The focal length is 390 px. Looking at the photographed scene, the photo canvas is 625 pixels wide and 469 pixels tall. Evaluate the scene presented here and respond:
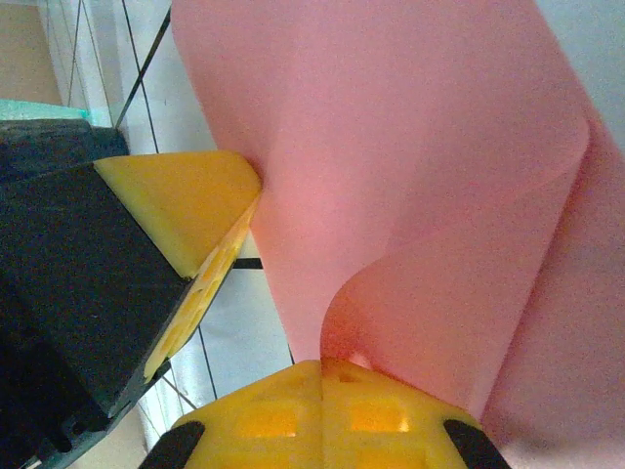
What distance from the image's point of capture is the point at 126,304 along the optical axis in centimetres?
8.5

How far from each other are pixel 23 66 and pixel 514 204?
2.357 feet

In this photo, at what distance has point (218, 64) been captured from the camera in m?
0.124

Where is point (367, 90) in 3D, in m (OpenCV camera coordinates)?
(0.011, -0.029, 0.076)

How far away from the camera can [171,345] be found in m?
0.108

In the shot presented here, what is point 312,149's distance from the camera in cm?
9.5

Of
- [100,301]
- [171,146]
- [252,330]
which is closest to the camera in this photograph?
[100,301]

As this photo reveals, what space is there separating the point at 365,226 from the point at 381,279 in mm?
12

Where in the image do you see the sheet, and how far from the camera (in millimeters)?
(410, 147), 71 millimeters

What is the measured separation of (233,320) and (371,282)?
9.2cm

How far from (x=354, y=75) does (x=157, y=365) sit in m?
0.093

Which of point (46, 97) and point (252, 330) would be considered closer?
point (252, 330)

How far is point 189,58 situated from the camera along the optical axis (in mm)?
141

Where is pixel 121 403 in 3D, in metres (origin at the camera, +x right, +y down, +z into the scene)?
(-0.046, 0.040, 0.092)

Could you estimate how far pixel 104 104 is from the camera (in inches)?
11.39

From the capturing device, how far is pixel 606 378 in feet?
0.172

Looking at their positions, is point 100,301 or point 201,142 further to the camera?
point 201,142

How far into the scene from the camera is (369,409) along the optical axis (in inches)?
2.78
